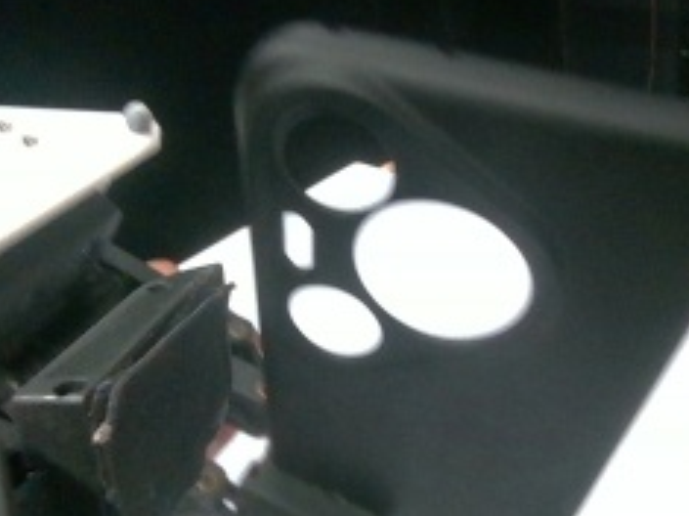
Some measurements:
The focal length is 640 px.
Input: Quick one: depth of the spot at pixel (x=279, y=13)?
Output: 1285mm.
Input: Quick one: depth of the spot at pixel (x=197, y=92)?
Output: 1198mm.
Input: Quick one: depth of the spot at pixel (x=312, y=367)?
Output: 149mm.
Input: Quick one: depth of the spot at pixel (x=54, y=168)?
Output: 149mm.
